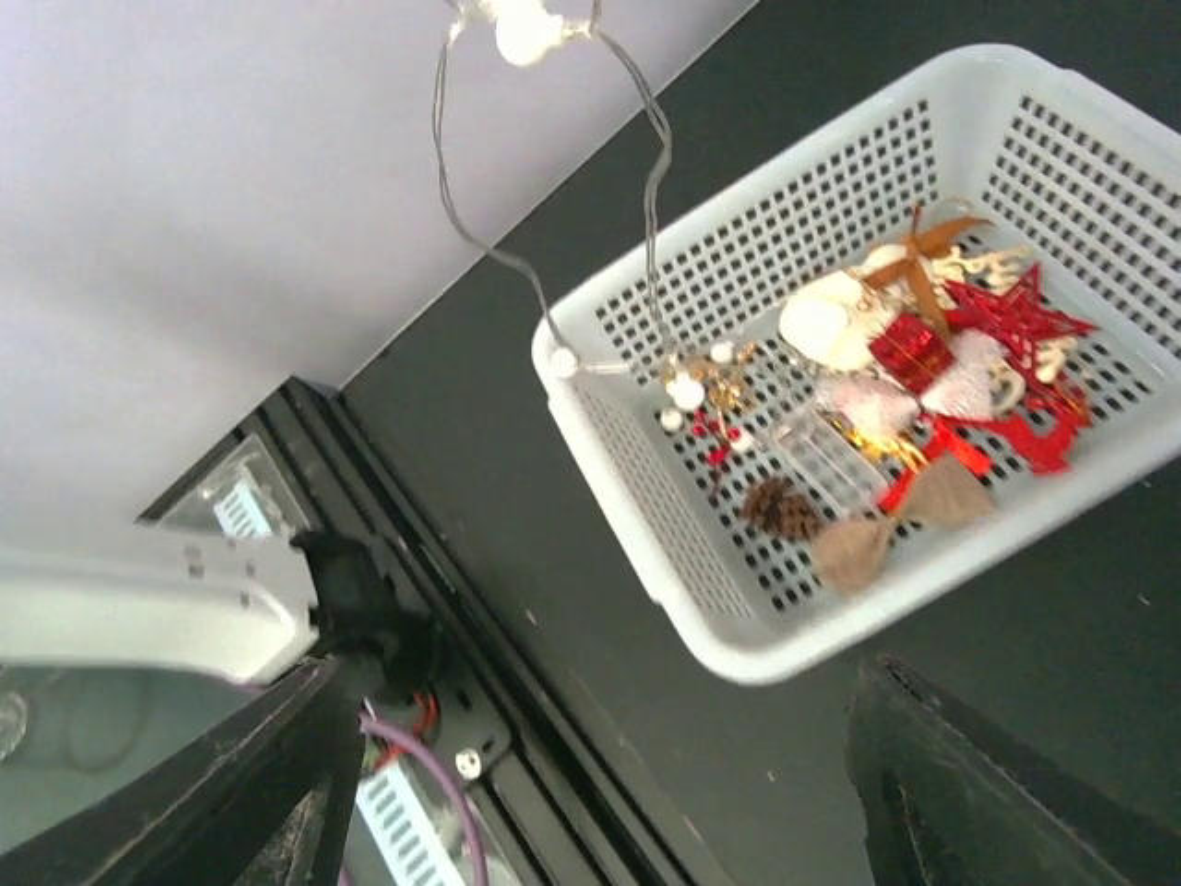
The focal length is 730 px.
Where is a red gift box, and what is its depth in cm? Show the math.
Pixel: (912, 351)
Endpoints: (888, 326), (937, 379)
Apparent span = √((937 - 888)² + (379 - 326)²) = 72 px
Real span ≈ 4.3 cm
Distance from the camera = focal length × real span / apparent span = 730 × 4.3 / 72 = 43.6 cm
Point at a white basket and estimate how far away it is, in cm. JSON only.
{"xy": [1010, 133], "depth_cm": 44.4}
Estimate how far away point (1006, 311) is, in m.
0.453
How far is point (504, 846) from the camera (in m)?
0.441
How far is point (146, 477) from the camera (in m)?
0.660
